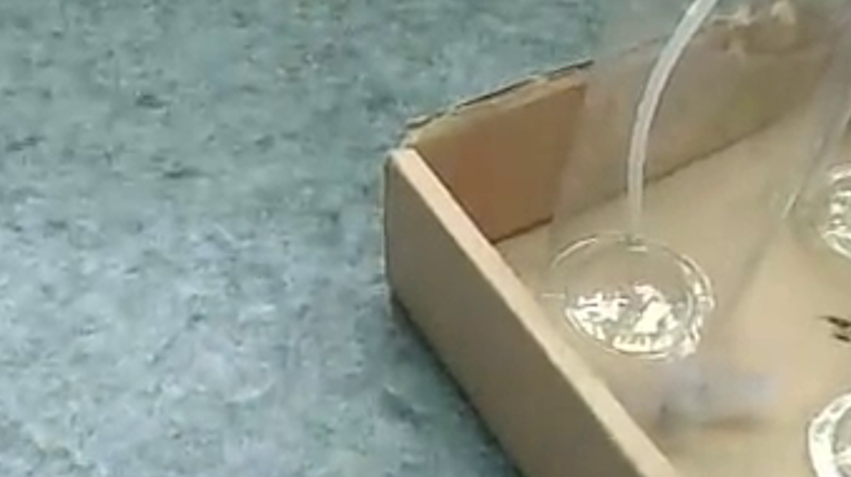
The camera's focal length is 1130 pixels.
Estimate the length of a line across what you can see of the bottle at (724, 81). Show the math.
True span ≈ 4.1 cm
Edges: (603, 41), (831, 117)
Span in pixels = √((831 − 603)² + (117 − 41)²) = 240 px
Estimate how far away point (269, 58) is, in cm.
30.2
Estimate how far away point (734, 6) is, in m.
0.174
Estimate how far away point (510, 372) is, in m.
0.210
